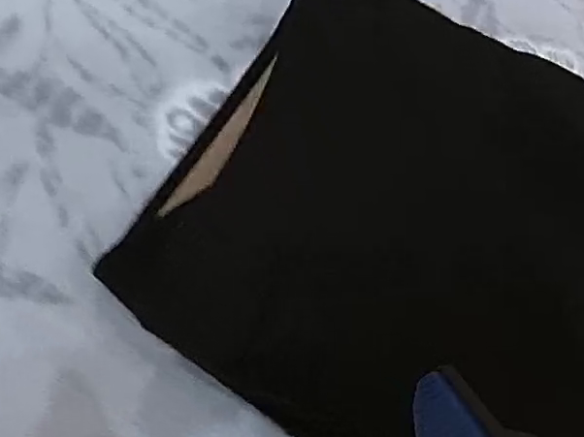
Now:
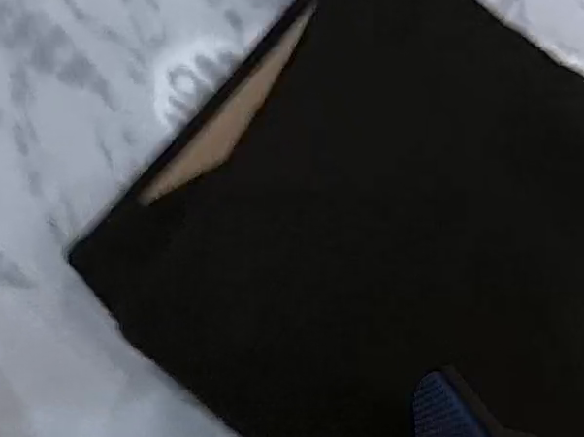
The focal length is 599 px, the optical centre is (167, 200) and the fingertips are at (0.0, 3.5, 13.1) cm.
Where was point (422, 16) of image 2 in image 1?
[386, 34]
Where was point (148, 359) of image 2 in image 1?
[174, 351]
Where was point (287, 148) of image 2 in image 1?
[272, 164]
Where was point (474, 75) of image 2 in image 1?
[437, 78]
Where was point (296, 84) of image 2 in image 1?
[273, 109]
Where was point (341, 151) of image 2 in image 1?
[320, 161]
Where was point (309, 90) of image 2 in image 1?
[288, 113]
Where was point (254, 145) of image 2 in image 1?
[240, 165]
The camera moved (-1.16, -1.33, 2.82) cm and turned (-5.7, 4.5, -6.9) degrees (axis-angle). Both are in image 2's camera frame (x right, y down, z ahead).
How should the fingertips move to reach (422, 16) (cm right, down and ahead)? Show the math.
Match in image 1: (386, 34)
Lens distortion: too large to triangulate
Depth by eye: about 17.7 cm
Right of the camera: about 8.3 cm
Down from the camera: about -6.0 cm
Offset = (right, down, depth) - fingertips = (8.3, -6.0, 17.7) - (0.0, 3.5, 13.1) = (8.3, -9.5, 4.6) cm
If I closed now, would that point be between the fingertips? no
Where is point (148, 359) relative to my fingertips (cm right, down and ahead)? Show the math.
Match in image 1: (174, 351)
Lens distortion: small
With the camera's turn undone = (174, 351) rotated by (5.7, -4.5, 6.9) degrees = (113, 286)
Disparity in y = 286 - 359 = -73 px
Pixels from centre = 286 - 200 = 86 px
Depth = (focal length * move down - pixels from centre * move ahead) / disparity = (599 * (-1.33) - 86 * 2.82) / (-73) = (-796.67 - 242.52) / (-73) = -1039.19 / (-73) = 14.2 cm
Right of the camera = (x - centre x) * depth / focal length = (148 - 167) * 14.2 / 599 = -0.5 cm
Down from the camera = (y - centre y) * depth / focal length = (359 - 200) * 14.2 / 599 = 3.8 cm
Offset = (right, down, depth) - fingertips = (-0.5, 3.8, 14.2) - (0.0, 3.5, 13.1) = (-0.5, 0.3, 1.1) cm
If I closed now, would that point be between the fingertips? maybe
